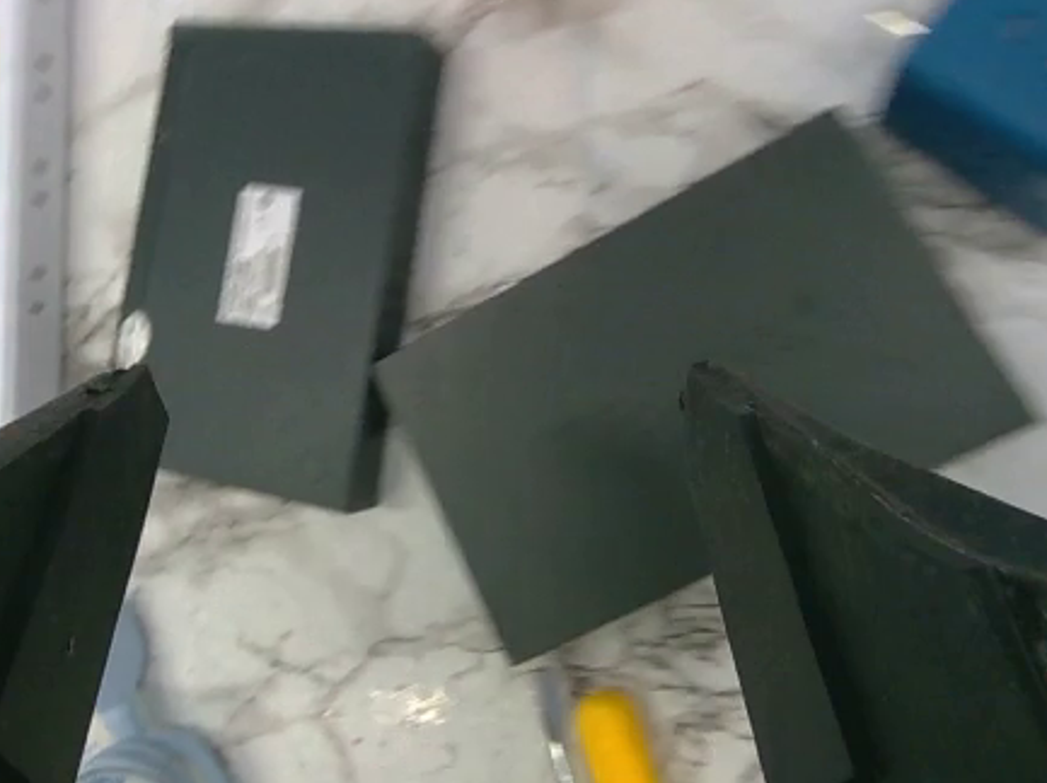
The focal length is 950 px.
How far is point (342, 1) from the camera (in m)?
0.349
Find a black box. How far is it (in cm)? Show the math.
Position in the image: (269, 267)
Opposite edges: (236, 485), (307, 29)
Span in the image = √((307 - 236)² + (485 - 29)²) = 461 px
Actual span ≈ 15.4 cm
Distance from the camera = focal length × actual span / span in the image = 950 × 15.4 / 461 = 31.7 cm
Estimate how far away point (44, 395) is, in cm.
35.4
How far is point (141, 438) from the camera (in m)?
0.148
